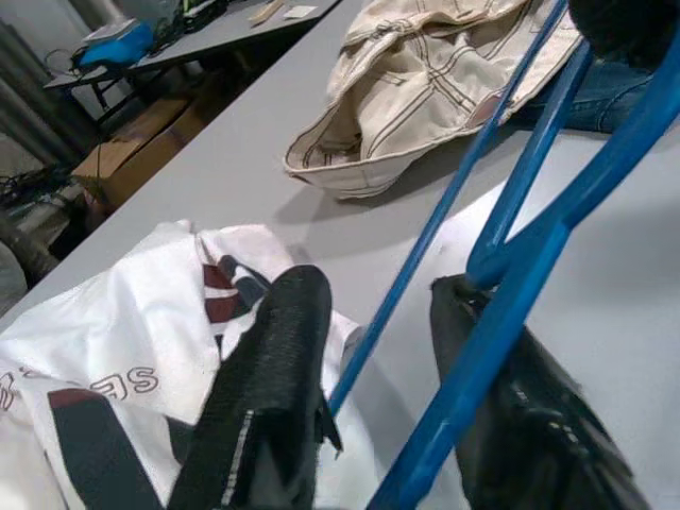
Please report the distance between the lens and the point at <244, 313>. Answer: It's 28.9 cm away.
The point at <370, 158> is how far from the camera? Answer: The camera is 35.4 cm from the point at <370, 158>.
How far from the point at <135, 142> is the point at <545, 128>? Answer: Estimated: 152.1 cm.
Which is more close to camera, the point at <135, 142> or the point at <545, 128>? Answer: That's the point at <545, 128>.
